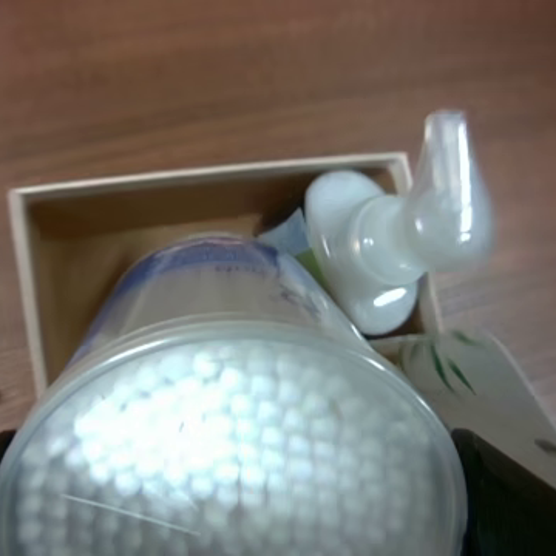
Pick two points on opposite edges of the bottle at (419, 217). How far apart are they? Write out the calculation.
Real span: about 7.8 cm
Edge pixels: (321, 272), (482, 183)
Apparent span = sqrt((482 - 321)^2 + (272 - 183)^2) = 184 px
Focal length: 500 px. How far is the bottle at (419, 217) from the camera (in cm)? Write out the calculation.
Depth = focal length * real span / apparent span = 500 * 7.8 / 184 = 21.2 cm
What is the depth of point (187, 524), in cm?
8.9
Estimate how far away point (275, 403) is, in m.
0.086
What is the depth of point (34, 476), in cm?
8.4
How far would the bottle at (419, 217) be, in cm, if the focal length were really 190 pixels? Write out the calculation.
Depth = focal length * real span / apparent span = 190 * 7.8 / 184 = 8.1 cm
